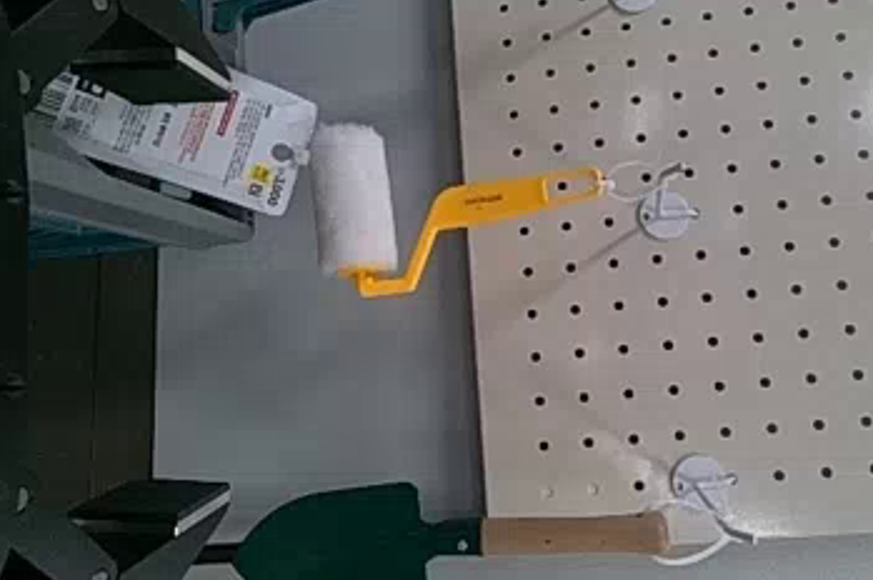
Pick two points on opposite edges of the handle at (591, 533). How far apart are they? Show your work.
Physical size ≈ 8.9 cm
Endpoints: (484, 533), (666, 533)
Size in the image = 666 − 484 = 182 px
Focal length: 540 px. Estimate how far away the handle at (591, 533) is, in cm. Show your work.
Depth = focal length × physical size ÷ size in the image = 540 × 8.9 ÷ 182 = 26.4 cm
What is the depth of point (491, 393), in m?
0.36
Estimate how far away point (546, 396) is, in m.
0.36
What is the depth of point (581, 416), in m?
0.35
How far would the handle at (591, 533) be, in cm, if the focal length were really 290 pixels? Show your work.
Depth = focal length × physical size ÷ size in the image = 290 × 8.9 ÷ 182 = 14.2 cm
